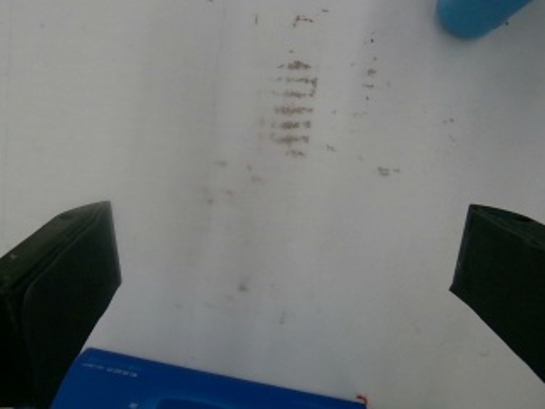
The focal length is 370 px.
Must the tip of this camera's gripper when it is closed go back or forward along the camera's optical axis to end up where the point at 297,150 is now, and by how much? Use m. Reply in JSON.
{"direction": "forward", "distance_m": 0.175}

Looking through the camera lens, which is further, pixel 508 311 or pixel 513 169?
pixel 513 169

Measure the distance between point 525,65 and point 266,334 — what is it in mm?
280

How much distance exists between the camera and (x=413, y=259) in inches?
11.55

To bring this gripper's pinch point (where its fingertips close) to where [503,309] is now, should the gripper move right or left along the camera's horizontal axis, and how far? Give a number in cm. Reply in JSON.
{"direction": "right", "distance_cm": 4.6}

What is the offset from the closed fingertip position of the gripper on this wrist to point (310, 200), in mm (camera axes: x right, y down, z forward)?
(27, -11, 179)

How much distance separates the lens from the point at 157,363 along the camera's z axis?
12.23 inches

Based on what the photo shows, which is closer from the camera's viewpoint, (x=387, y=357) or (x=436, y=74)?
(x=436, y=74)

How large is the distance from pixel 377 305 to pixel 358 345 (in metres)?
0.04

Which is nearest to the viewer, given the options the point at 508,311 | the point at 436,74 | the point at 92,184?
the point at 508,311

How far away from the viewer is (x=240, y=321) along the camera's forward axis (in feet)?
1.01

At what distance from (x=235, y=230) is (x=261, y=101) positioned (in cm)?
10.4

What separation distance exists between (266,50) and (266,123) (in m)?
0.06

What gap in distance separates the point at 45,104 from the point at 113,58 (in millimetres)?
71

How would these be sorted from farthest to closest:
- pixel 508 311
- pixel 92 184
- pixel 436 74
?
1. pixel 92 184
2. pixel 436 74
3. pixel 508 311

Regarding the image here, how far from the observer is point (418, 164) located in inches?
11.25

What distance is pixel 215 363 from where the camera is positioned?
0.31 metres

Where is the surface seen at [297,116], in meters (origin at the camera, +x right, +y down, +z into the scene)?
(0.018, -0.067, 0.286)

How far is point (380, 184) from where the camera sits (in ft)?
0.95

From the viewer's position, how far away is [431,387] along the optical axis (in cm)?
30.3

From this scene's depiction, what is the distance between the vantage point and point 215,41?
28.4cm

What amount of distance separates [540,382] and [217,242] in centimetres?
27.5

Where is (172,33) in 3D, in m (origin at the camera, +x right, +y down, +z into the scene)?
(-0.078, -0.134, 0.285)

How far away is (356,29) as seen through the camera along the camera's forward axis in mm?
278

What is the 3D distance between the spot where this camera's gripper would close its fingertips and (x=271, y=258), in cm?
18.9

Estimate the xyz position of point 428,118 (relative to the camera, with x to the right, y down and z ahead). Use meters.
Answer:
(0.115, -0.064, 0.282)

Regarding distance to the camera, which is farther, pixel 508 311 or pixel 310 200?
pixel 310 200
